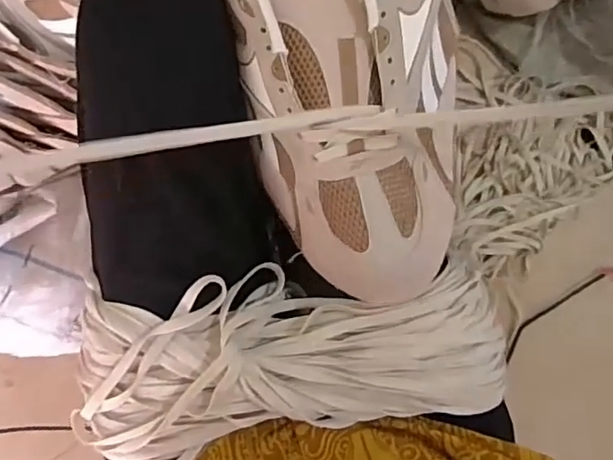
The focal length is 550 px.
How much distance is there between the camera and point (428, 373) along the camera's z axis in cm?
35.7

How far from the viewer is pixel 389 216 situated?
1.130 feet

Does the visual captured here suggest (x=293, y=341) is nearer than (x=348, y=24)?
No

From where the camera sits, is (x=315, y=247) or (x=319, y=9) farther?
(x=315, y=247)

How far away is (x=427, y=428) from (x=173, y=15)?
311 millimetres

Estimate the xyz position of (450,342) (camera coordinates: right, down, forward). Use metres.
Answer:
(0.093, 0.074, 0.364)

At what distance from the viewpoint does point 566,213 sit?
73.7 cm

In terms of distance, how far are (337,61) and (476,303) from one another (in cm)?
19.1

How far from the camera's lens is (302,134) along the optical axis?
0.340 meters

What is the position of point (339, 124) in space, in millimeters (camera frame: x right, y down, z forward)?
(19, -64, 341)

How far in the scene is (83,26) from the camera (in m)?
0.330

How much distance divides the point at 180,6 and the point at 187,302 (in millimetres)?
182

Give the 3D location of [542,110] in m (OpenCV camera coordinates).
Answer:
(0.298, -0.150, 0.720)

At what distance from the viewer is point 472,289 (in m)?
0.398

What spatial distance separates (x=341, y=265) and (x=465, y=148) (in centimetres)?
42.5

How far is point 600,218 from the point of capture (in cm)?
74.1

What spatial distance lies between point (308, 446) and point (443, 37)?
11.24 inches

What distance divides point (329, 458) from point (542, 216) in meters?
0.492

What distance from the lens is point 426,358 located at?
35.9 cm

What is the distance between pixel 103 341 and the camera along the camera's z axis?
360 millimetres
